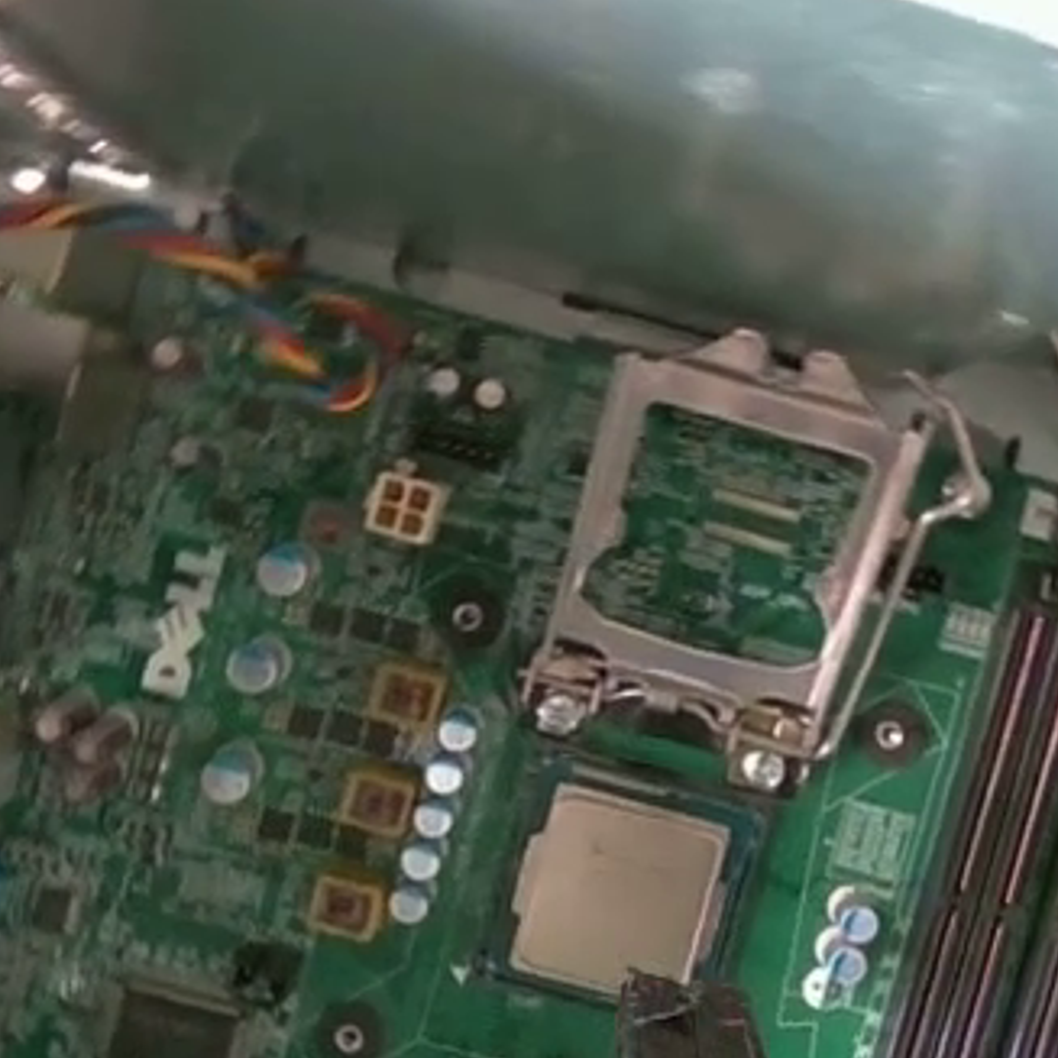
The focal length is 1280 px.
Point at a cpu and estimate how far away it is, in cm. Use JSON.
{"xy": [622, 891], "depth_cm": 21.4}
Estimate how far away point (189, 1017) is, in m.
0.218
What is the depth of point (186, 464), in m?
0.210
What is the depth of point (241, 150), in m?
0.181
